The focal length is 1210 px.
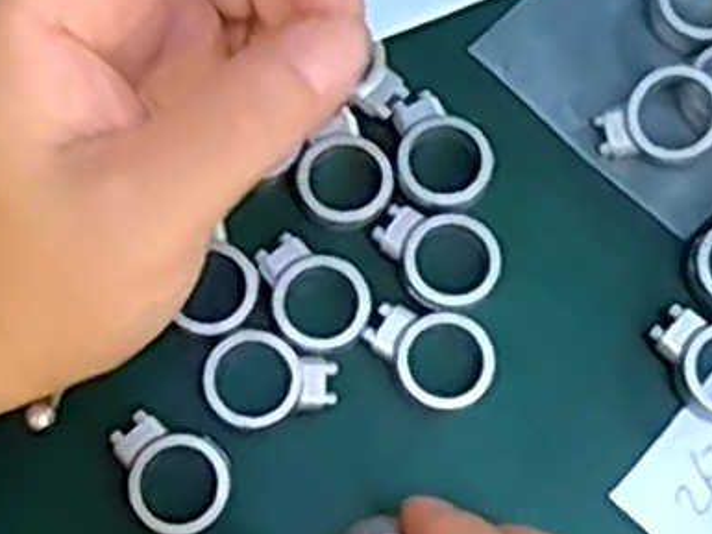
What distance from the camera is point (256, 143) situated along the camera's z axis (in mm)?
217

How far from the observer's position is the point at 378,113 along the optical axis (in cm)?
33.9

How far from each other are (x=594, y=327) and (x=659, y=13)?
0.10 m

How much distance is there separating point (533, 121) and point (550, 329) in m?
0.06

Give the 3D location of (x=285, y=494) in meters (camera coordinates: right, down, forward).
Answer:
(-0.018, 0.059, 0.313)

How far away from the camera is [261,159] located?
219 mm

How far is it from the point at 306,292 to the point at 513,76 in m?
0.09

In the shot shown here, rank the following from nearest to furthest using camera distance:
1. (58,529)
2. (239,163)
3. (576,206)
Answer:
1. (239,163)
2. (58,529)
3. (576,206)

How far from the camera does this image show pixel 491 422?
324 mm

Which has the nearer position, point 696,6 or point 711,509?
point 711,509

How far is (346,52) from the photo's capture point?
221mm

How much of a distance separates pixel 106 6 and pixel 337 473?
0.15 m

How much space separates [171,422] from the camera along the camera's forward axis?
0.31 meters

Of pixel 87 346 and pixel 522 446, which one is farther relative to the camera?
pixel 522 446

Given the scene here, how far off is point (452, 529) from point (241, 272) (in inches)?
4.02

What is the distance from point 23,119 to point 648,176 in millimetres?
192

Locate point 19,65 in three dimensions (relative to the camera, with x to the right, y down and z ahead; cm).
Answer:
(-5.9, -3.6, 21.1)

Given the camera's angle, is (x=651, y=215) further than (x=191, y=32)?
Yes

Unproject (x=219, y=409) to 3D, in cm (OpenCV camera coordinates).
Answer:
(-3.5, 3.7, 31.1)

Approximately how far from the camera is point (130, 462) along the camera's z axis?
0.31m

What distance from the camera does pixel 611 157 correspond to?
1.126ft

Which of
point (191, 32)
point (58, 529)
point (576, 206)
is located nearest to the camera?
point (191, 32)

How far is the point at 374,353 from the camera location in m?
0.32
